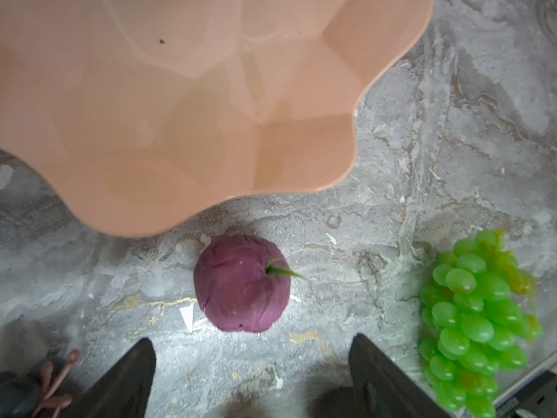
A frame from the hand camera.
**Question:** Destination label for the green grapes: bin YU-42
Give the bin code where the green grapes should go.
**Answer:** YU-42

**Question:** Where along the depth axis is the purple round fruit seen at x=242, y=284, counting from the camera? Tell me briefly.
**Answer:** About 119 mm from the camera.

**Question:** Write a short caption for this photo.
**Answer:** Toy fruit and a peach-coloured bowl on a marbled surface

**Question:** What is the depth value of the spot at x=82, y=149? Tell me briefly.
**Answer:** The spot at x=82, y=149 sits about 96 mm away.

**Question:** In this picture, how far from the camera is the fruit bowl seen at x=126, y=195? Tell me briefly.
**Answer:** Approximately 91 mm.

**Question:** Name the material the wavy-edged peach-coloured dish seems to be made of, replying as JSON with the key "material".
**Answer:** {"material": "plastic"}

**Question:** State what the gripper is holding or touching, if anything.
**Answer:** Nothing

